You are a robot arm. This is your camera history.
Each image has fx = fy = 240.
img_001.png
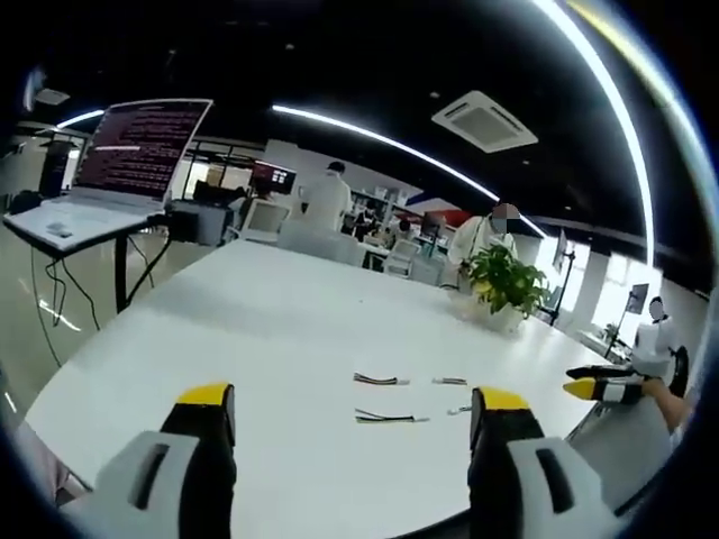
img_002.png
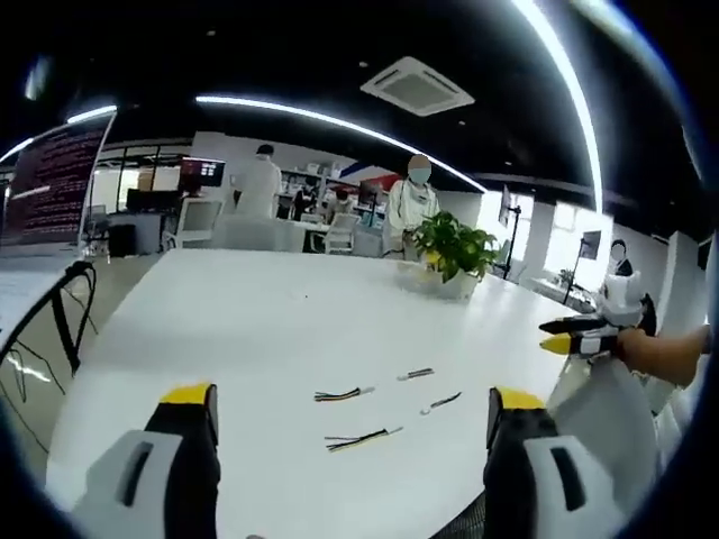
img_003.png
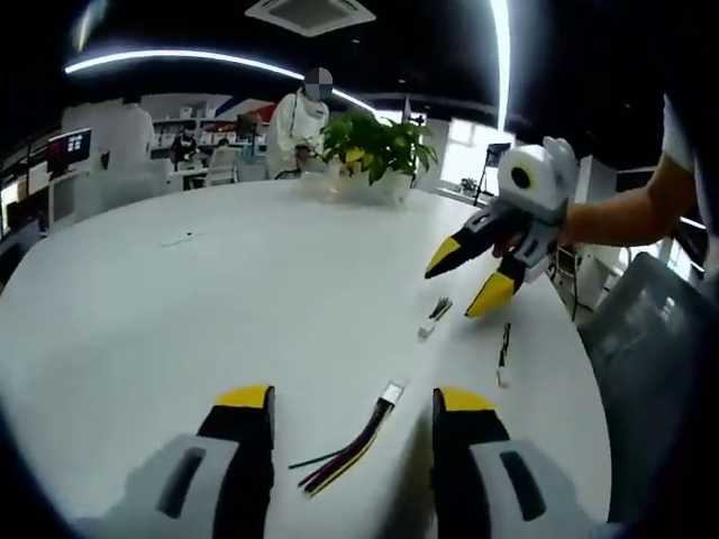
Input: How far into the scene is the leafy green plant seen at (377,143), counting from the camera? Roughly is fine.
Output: around 61 centimeters
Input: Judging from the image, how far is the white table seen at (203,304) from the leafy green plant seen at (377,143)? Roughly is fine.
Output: around 63 centimeters
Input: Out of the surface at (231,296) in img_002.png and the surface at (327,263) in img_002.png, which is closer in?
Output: the surface at (231,296) in img_002.png
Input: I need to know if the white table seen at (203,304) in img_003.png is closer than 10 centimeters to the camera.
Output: no
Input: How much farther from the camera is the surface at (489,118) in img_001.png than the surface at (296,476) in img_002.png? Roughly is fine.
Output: 175 centimeters
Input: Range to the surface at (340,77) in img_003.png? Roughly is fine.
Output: around 375 centimeters
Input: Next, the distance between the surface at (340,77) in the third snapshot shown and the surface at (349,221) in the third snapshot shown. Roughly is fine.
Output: around 533 centimeters
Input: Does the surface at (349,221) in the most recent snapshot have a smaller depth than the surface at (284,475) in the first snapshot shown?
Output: no
